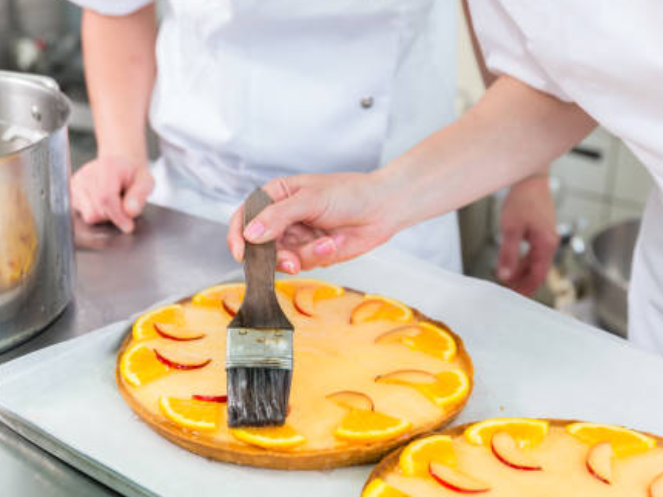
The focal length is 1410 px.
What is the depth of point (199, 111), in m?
1.56
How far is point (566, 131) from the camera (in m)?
1.27
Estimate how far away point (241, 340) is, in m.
1.12
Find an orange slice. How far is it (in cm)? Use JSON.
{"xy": [614, 437], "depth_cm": 106.9}
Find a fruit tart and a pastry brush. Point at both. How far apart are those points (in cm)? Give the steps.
Fruit tart: pixel (330, 380), depth ≈ 117.1 cm
Pastry brush: pixel (258, 337), depth ≈ 112.6 cm
Difference in the image plane ≈ 7.2 cm
Depth difference = 117.1 - 112.6 = 4.5 cm
Straight-line distance = √(difference in the image plane² + depth difference²) = √(7.2² + 4.5²) = 8.5 cm
